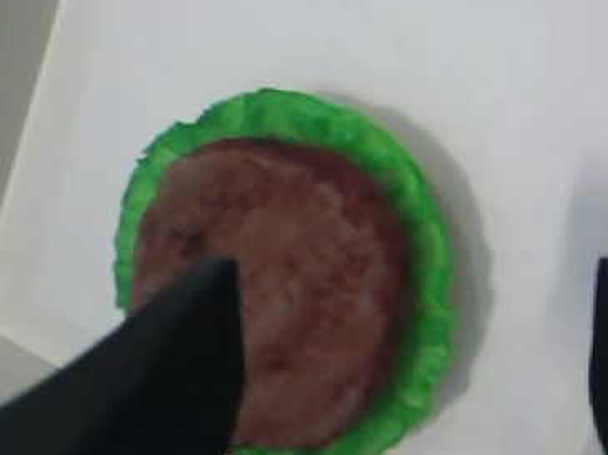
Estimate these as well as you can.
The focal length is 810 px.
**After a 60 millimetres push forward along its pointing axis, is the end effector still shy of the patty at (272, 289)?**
Yes.

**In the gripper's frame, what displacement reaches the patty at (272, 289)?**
Left by 39 millimetres; down by 52 millimetres; forward by 90 millimetres.

